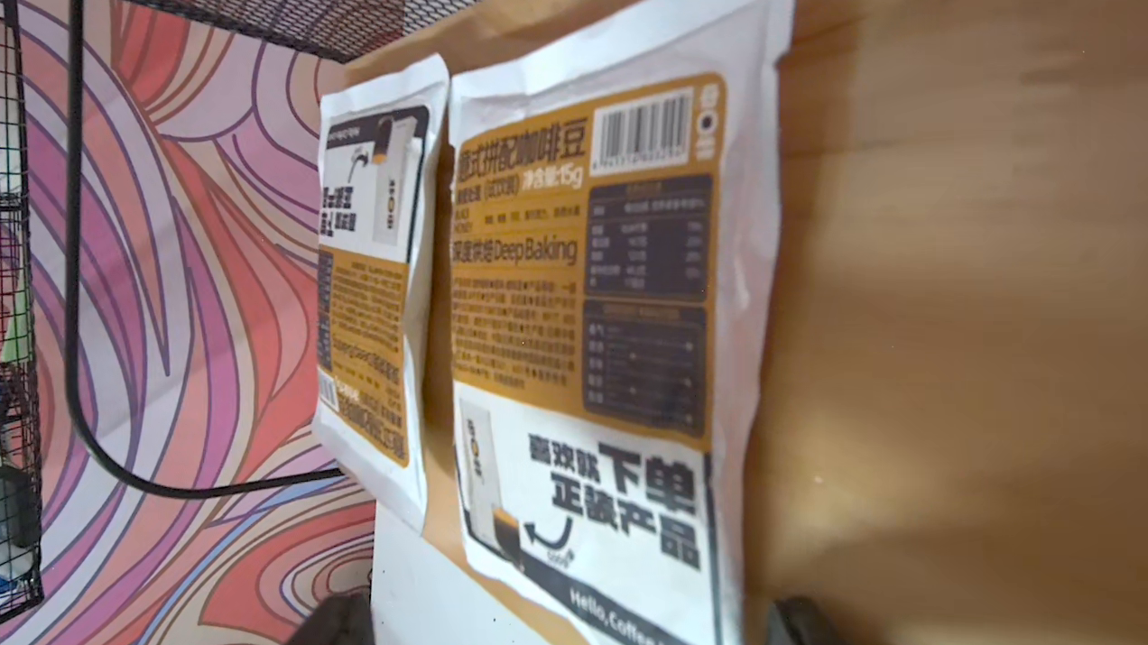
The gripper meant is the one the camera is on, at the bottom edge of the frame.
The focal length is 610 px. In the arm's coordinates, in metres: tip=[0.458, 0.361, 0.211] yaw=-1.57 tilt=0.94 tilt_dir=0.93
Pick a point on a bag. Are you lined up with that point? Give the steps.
Bag: at (616, 215)
Where the gripper would land if it went straight down: (647, 604)
Offset right in the picture: about -0.004 m
Offset up in the picture: about 0.063 m
Picture right, in the arm's axes = (cos(yaw), sin(yaw)) = (cos(-1.57), sin(-1.57)) = (0.001, -1.000)
Picture up, in the arm's axes = (-sin(yaw), cos(yaw)) = (1.000, 0.001)
Move = offset right * picture right + offset up * picture up = -0.004 * (0.001, -1.000) + 0.063 * (1.000, 0.001) = (0.063, 0.004) m
Goal = tip + move = (0.458, 0.361) + (0.063, 0.004) = (0.521, 0.365) m
Distance to move = sqrt(0.063^2 + 0.004^2) = 0.063 m
Lined up (within 0.02 m)? 0.063 >= 0.02, so no
